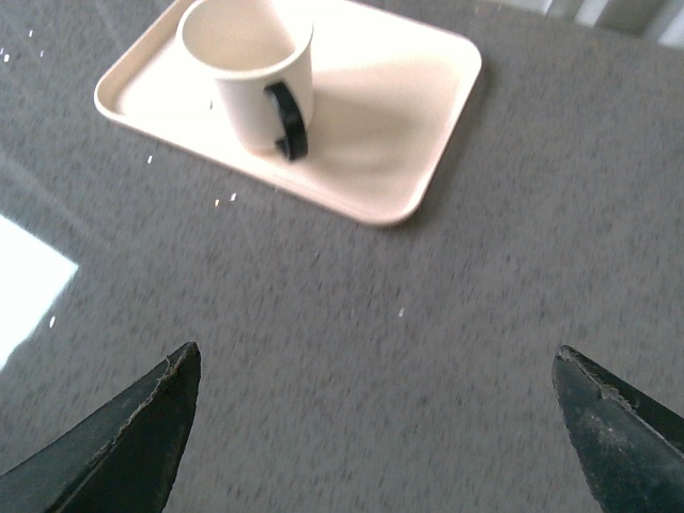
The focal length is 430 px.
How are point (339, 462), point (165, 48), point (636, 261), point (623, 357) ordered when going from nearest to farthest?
point (339, 462), point (623, 357), point (636, 261), point (165, 48)

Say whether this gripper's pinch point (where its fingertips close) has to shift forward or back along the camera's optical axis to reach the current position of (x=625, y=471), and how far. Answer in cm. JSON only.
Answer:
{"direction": "back", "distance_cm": 2.3}

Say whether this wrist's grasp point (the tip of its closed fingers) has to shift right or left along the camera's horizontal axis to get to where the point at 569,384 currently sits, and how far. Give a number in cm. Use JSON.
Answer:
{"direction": "right", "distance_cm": 4.2}

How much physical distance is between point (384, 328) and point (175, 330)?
0.15 m

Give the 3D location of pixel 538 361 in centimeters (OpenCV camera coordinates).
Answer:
(13.6, 7.0, 29.4)

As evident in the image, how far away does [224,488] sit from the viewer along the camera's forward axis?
0.846 feet

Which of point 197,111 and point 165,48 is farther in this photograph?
point 165,48

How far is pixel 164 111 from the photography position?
0.38 meters

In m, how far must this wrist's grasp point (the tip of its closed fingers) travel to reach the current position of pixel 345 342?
0.20

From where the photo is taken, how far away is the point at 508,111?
389mm

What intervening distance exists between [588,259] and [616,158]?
109 millimetres

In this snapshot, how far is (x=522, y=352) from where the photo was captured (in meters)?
0.30

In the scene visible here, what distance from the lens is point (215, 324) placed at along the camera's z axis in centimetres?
30.2

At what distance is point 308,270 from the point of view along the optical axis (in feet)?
1.05

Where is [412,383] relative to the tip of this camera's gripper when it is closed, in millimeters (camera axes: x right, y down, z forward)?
(39, 60, 186)

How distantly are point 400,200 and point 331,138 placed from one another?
0.08 m

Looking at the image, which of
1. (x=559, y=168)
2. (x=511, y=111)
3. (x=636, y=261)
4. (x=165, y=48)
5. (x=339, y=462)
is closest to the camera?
(x=339, y=462)

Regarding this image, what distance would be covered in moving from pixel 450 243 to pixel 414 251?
3.0 centimetres

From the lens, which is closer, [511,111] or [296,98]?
[296,98]

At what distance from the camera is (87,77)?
40.0 centimetres

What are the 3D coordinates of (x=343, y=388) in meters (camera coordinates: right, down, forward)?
(0.001, 0.085, 0.284)

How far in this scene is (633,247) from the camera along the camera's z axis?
332mm

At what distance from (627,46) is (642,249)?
0.24m

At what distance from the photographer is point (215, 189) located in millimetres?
349

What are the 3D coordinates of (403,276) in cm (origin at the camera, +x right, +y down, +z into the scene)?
(4.6, 1.1, 31.9)

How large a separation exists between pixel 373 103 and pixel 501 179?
0.13m

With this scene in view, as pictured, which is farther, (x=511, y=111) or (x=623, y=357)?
(x=511, y=111)
